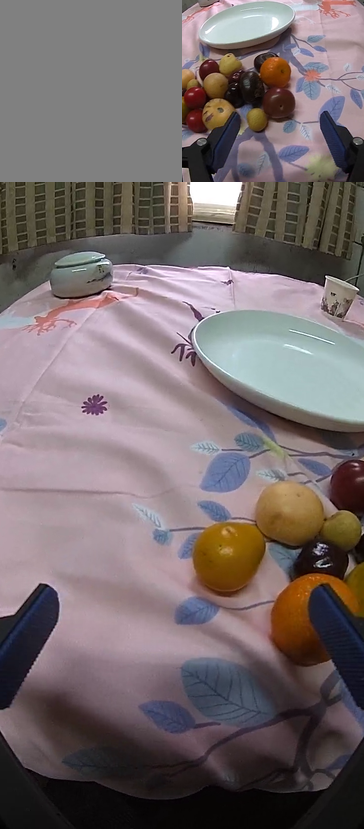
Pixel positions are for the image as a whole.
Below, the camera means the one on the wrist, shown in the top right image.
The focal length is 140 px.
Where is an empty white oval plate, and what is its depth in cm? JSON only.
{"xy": [246, 24], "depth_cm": 36.1}
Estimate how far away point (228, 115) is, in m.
0.154
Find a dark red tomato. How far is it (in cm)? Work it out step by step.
Location: (278, 103)
Edge pixels: (262, 103), (295, 103)
Apparent span = 295 - 262 = 33 px
Actual span ≈ 3.9 cm
Depth = focal length × actual span / apparent span = 140 × 3.9 / 33 = 16.5 cm
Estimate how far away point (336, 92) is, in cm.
19.1
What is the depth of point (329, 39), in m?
0.278
